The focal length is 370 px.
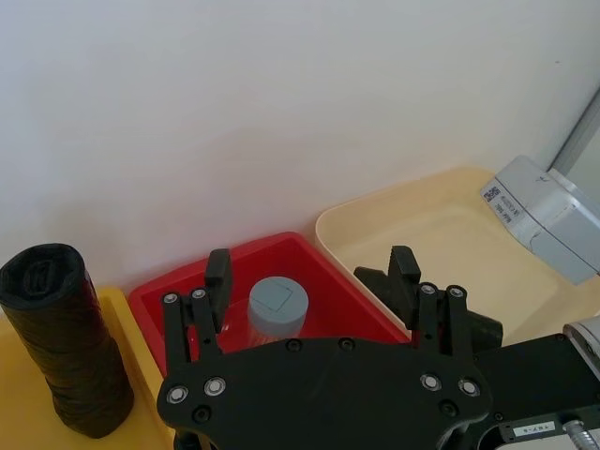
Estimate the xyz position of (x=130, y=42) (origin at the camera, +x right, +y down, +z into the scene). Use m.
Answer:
(-0.101, -0.110, 0.220)

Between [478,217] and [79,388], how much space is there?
0.622 metres

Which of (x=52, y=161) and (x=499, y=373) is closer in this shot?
(x=499, y=373)

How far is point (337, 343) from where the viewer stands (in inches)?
4.58

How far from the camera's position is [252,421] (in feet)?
0.314

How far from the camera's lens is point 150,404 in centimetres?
29.4

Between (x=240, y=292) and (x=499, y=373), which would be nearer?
(x=499, y=373)

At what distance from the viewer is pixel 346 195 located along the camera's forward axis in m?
0.456

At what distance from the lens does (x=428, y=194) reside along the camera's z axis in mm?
580

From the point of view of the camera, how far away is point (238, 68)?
0.899 feet

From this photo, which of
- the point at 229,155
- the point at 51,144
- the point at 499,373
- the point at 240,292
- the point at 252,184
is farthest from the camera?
the point at 240,292

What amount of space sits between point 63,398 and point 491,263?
55.5 centimetres

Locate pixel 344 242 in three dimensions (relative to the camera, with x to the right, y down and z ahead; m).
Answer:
(0.060, 0.022, 0.489)

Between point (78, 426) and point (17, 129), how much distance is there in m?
0.205

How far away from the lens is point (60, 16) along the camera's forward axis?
0.632ft

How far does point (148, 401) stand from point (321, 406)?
0.827 feet

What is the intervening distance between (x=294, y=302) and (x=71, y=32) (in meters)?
0.236

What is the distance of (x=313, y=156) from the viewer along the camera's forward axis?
0.379 m

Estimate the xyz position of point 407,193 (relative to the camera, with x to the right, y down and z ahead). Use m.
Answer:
(0.157, -0.047, 0.537)

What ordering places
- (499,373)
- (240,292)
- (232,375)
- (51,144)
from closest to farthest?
(232,375)
(499,373)
(51,144)
(240,292)

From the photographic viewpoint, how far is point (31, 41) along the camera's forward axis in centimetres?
19.1

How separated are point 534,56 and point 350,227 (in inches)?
14.89

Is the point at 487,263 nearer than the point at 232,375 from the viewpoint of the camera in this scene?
No
